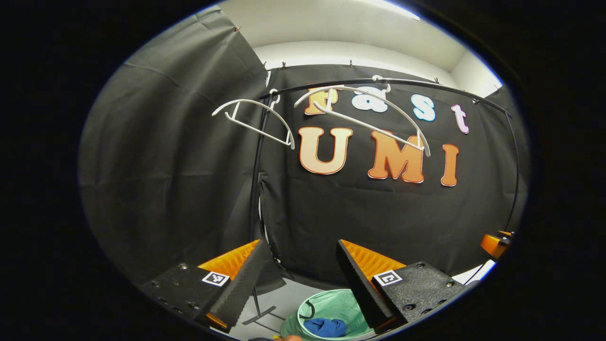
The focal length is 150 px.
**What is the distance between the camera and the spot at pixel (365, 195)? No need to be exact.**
Around 775 mm

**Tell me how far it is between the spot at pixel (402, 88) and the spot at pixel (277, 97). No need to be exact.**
Around 931 mm

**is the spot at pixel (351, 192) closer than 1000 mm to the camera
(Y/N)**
Y

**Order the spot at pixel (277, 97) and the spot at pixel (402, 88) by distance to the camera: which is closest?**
The spot at pixel (277, 97)

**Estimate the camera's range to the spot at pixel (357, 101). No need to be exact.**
Around 814 mm

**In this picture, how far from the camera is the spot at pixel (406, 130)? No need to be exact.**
Around 709 mm

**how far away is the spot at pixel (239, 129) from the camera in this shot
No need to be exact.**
Around 775 mm

